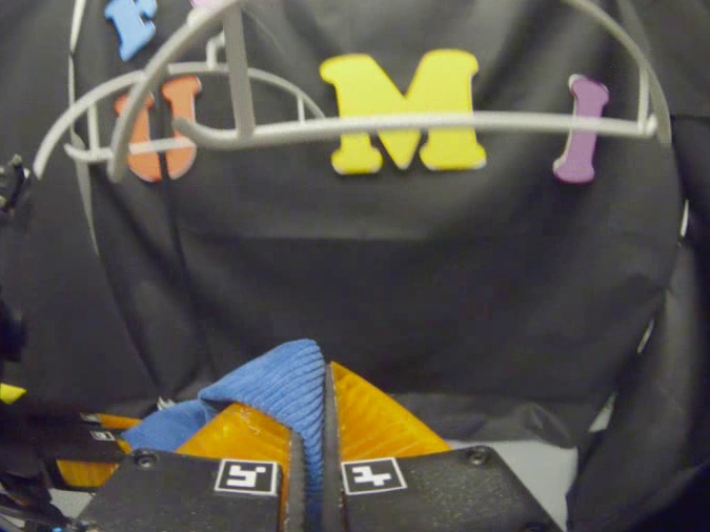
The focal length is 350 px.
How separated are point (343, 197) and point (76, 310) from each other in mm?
787

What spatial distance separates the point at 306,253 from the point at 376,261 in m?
0.18

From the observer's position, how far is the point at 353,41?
0.62 metres

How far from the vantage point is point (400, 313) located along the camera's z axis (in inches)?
37.17

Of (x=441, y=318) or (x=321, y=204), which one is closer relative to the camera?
(x=321, y=204)

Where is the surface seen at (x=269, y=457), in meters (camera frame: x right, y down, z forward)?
(-0.019, 0.055, 0.069)

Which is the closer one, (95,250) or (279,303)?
(95,250)

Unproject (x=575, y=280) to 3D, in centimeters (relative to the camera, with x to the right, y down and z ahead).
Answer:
(64.3, 6.4, 82.4)

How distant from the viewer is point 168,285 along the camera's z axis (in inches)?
30.85

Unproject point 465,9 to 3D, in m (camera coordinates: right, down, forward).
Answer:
(0.298, -0.665, 0.543)

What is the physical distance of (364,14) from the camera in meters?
0.58

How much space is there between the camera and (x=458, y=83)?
64.5cm

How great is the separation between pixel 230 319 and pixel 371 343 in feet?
1.39

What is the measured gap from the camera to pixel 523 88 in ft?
2.05

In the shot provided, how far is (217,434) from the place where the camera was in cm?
7.8

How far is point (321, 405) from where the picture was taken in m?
0.10

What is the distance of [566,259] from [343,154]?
0.68 metres

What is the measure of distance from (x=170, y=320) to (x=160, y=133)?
57.6cm

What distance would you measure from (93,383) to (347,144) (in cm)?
111.1

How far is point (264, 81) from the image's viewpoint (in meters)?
0.64

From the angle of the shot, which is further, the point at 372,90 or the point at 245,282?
the point at 245,282
